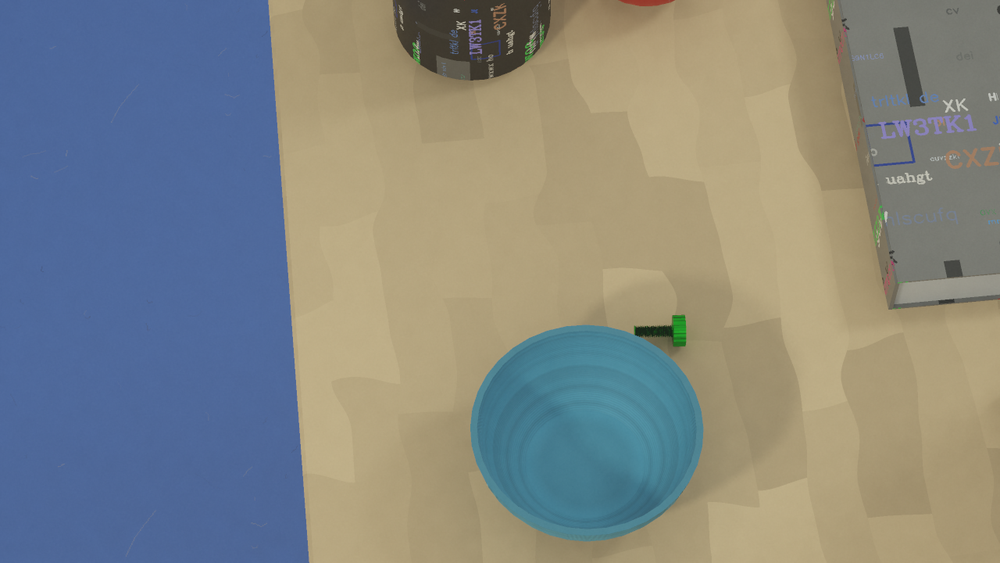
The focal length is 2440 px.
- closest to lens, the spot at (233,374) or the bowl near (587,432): bowl near (587,432)
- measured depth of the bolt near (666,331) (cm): 111
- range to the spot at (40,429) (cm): 182
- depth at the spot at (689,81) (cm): 119
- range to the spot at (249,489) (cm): 179
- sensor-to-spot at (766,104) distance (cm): 118
